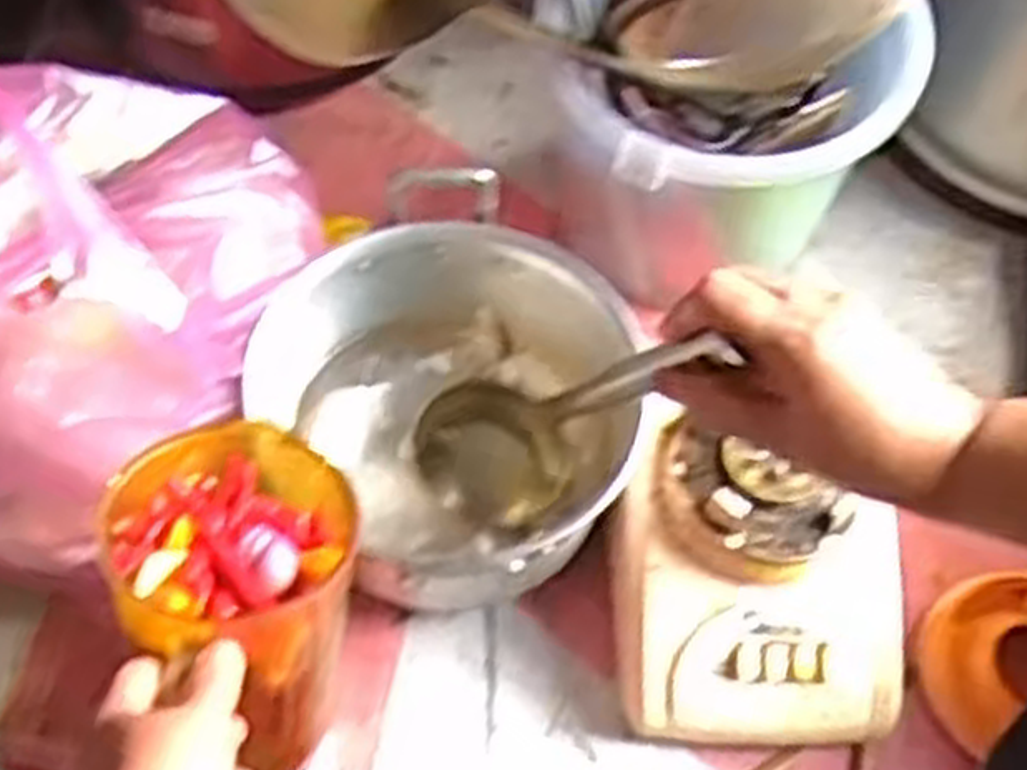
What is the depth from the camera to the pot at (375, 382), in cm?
76.5
